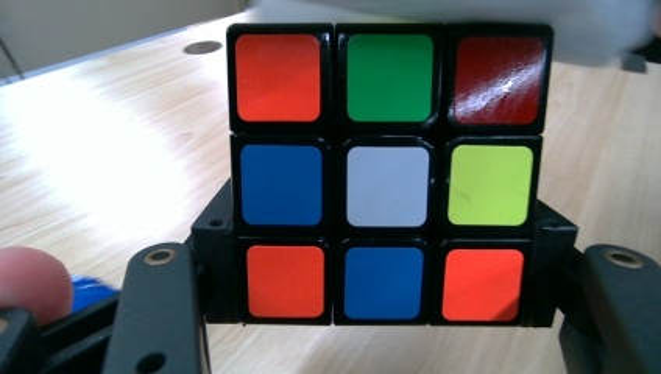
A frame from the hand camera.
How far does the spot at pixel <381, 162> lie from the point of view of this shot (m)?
0.069 metres
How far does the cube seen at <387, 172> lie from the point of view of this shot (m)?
0.069 metres
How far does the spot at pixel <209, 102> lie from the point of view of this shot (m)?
0.320 metres
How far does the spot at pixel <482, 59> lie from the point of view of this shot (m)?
0.064 metres
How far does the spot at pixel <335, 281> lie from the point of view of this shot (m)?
0.074 metres
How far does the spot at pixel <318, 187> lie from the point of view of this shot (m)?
0.070 metres
